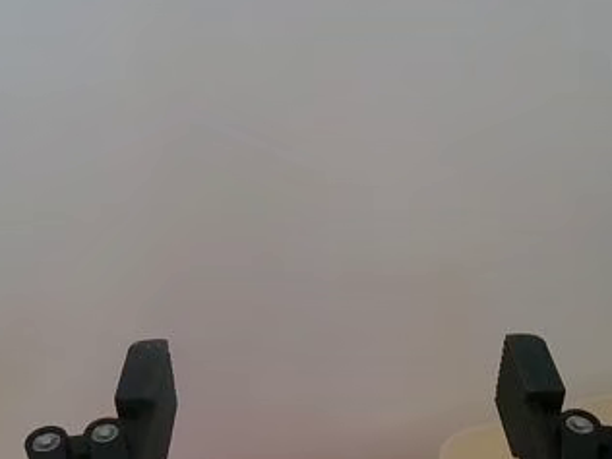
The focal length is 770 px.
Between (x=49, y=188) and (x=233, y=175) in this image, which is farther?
(x=233, y=175)

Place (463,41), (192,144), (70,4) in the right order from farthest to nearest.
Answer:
(463,41) > (192,144) > (70,4)

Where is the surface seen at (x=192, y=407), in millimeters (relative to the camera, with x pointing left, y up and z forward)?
(62, -97, 410)

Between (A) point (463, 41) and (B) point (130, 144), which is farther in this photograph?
(A) point (463, 41)

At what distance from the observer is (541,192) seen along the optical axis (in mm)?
528

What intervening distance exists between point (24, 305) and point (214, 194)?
107mm

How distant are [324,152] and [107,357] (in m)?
0.159

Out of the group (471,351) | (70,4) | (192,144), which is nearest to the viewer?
(70,4)

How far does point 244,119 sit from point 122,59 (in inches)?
2.72

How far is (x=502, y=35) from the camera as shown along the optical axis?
1.551 feet

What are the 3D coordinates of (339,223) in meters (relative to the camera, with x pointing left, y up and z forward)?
(-0.020, 0.003, 0.442)

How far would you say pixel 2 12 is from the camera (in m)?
0.323

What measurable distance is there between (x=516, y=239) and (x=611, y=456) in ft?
1.291

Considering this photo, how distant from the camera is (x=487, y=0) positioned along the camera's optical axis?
45.9 cm

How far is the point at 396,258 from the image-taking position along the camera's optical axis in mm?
472

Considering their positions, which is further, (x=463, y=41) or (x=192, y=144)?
(x=463, y=41)

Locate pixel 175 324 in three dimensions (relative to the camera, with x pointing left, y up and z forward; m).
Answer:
(0.068, -0.050, 0.396)

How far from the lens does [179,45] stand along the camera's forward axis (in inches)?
14.44

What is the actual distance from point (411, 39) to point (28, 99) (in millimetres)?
212

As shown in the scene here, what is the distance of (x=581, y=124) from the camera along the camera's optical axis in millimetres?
529

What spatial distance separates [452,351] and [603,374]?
0.180 meters

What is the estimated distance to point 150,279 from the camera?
38.3 cm

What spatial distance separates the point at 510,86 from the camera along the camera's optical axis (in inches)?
19.14
